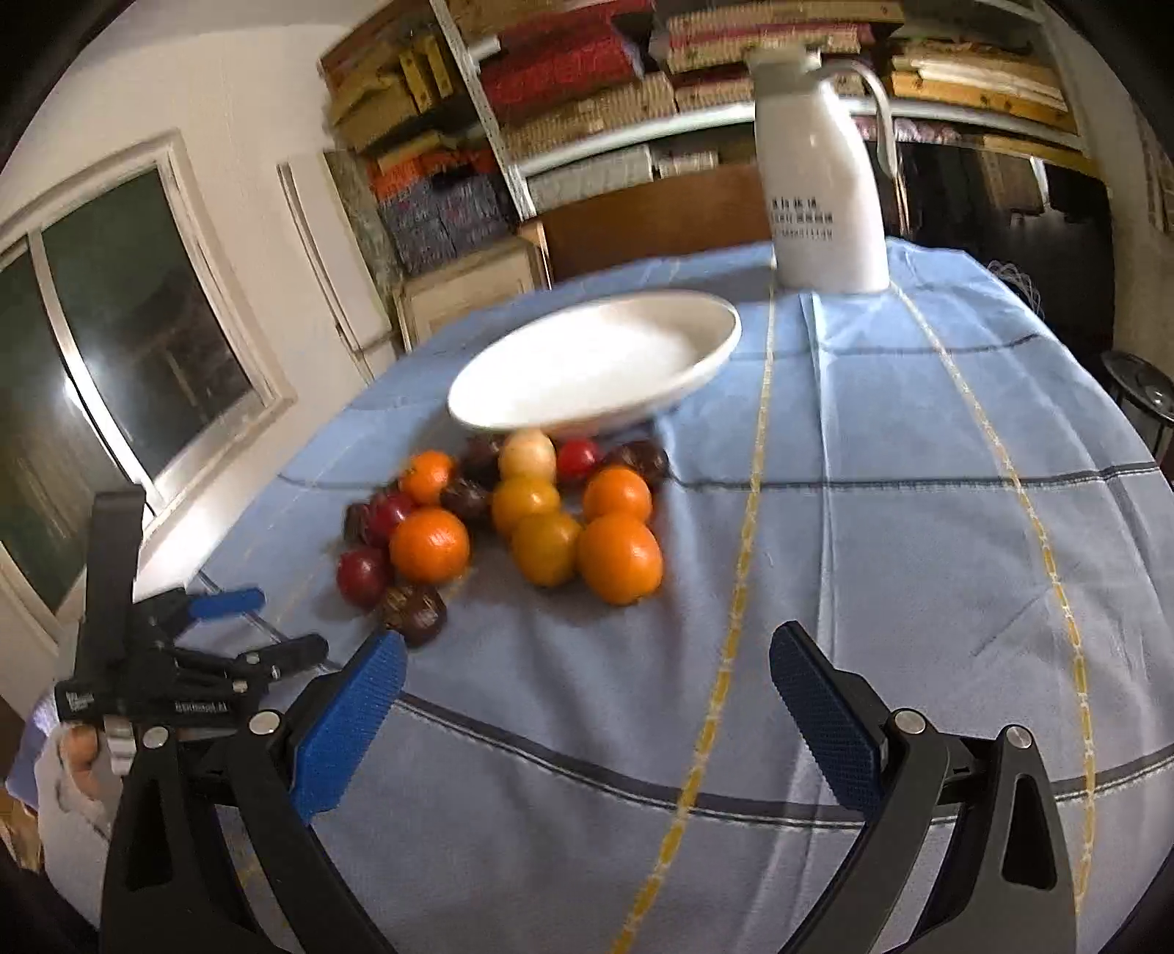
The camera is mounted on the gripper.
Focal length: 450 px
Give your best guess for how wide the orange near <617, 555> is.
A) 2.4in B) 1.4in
B) 1.4in
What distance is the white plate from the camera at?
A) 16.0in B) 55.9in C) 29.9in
A) 16.0in
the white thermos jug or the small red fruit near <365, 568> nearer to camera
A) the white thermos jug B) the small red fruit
B) the small red fruit
